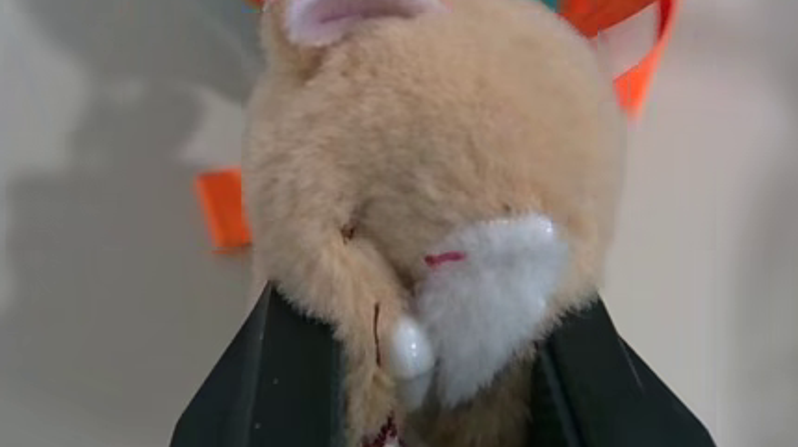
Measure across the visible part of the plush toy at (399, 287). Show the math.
Physical size: about 3.2 cm
Edges: (255, 268), (566, 310)
Size in pixels = sqrt((566 - 255)^2 + (310 - 268)^2) = 314 px
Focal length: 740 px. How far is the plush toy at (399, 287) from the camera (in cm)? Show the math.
Distance = focal length * physical size / size in pixels = 740 * 3.2 / 314 = 7.5 cm
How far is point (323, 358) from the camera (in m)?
0.068
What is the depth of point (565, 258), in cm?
7.0
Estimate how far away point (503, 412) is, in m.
0.072
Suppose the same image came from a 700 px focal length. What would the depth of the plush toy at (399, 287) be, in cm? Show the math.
Distance = focal length * physical size / size in pixels = 700 * 3.2 / 314 = 7.1 cm
